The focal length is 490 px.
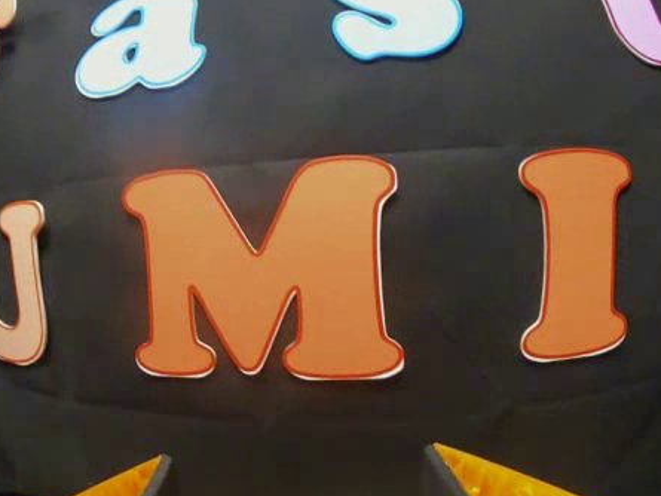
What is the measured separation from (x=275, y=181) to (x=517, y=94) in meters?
0.328

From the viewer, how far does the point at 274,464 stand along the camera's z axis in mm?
614

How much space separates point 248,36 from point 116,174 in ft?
0.942

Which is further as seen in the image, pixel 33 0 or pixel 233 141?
pixel 33 0

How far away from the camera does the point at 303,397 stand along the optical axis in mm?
583

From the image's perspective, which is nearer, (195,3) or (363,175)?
(363,175)

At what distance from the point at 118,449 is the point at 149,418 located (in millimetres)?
103

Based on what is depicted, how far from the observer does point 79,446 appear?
0.641m

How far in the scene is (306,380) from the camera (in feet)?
1.890

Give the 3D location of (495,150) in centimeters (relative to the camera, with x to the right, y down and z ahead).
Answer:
(19.7, -12.9, 53.6)

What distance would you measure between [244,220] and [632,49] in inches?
23.85

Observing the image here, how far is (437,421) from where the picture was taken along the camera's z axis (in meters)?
0.574

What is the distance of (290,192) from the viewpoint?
1.825 feet

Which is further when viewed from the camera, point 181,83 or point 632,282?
point 181,83

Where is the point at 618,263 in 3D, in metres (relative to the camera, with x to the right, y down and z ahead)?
(0.364, 0.022, 0.527)

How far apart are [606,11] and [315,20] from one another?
43.4 centimetres

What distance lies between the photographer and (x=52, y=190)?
24.32 inches

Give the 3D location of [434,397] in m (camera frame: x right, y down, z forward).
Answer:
(0.133, 0.210, 0.566)

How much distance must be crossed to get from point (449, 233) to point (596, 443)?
1.397 ft

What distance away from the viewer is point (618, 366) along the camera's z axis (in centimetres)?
54.2

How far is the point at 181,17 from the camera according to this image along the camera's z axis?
2.090 feet
